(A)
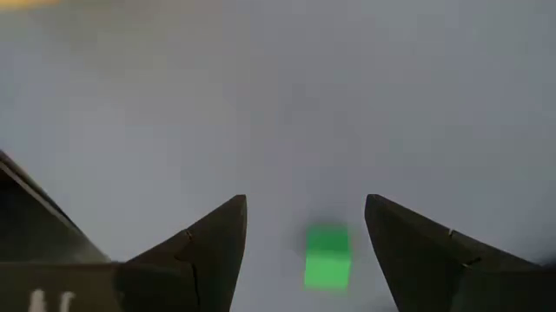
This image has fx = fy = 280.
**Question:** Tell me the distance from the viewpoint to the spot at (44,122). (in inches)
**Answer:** In camera coordinates, the spot at (44,122) has a depth of 8.4 inches.

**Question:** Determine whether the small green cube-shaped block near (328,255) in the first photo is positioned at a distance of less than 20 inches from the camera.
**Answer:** yep

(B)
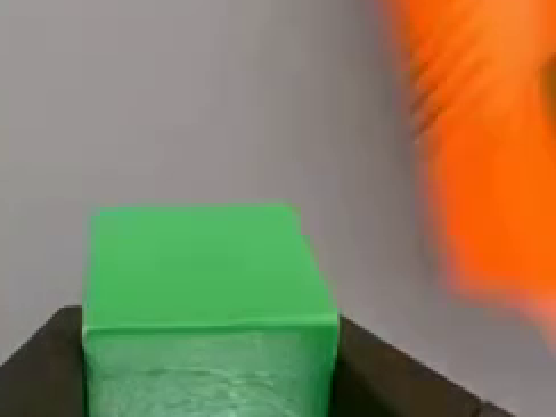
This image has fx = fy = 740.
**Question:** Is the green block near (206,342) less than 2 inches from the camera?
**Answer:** nope

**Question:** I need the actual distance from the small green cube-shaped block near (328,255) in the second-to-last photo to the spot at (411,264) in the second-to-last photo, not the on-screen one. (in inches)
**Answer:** The distance from the small green cube-shaped block near (328,255) in the second-to-last photo to the spot at (411,264) in the second-to-last photo is 4.8 inches.

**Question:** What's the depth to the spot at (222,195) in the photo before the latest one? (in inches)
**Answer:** Measured from the camera, the spot at (222,195) in the photo before the latest one is 8.4 inches away.

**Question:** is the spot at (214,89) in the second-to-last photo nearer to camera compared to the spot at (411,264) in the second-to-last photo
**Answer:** nope

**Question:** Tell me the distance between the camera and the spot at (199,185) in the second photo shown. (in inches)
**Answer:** Judging by eye, the spot at (199,185) in the second photo shown is 8.1 inches from the camera.

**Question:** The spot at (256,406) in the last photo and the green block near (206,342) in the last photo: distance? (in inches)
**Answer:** A string stretched from the spot at (256,406) in the last photo to the green block near (206,342) in the last photo would measure 0.4 inches.

